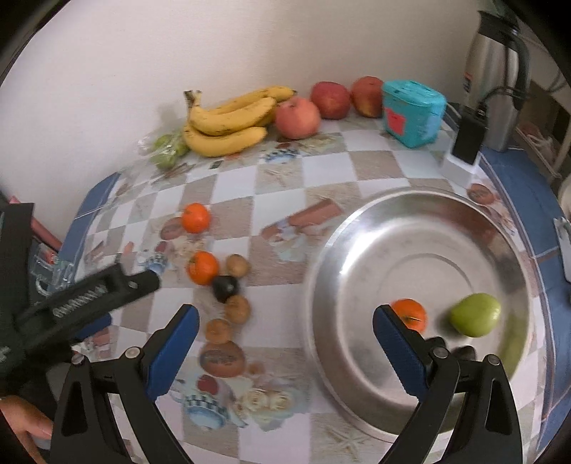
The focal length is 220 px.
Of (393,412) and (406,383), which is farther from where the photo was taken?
(393,412)

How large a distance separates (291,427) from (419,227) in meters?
0.23

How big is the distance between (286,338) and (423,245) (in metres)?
0.16

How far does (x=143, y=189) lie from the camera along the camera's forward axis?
37.3cm

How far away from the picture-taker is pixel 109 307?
0.299 feet

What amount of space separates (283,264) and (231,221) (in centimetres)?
9.4

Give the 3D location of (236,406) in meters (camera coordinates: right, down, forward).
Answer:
(-0.044, 0.147, 0.157)

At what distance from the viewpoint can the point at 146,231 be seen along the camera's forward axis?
1.003 feet

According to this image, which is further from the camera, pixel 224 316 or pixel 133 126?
pixel 133 126

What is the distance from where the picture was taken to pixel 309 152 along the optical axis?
0.962ft

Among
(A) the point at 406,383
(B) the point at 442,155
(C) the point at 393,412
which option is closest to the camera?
(A) the point at 406,383

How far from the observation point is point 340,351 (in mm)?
161

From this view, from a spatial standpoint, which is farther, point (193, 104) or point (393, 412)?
point (193, 104)

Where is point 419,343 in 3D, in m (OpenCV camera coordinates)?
(0.054, 0.040, 0.070)

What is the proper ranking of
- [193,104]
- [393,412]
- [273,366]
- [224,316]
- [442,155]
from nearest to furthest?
[393,412], [273,366], [224,316], [442,155], [193,104]

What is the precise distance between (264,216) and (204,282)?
10.3 cm

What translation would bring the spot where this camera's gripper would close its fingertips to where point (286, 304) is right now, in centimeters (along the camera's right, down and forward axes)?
(0.1, 1.8, 7.0)

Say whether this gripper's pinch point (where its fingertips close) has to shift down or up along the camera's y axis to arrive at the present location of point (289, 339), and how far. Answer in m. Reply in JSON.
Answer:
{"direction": "down", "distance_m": 0.047}

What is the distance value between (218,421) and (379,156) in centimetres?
36.2

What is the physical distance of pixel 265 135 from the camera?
351mm

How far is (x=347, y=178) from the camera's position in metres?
0.25

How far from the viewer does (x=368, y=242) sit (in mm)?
202

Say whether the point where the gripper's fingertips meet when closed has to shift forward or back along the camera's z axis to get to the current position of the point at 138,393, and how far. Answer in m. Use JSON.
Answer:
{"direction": "back", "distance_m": 0.085}

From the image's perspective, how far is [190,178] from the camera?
1.102 ft

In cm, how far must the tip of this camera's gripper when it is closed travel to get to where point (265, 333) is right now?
7.7

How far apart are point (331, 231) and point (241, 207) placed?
131mm

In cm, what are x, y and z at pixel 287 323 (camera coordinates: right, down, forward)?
(0.3, 7.1, 18.9)
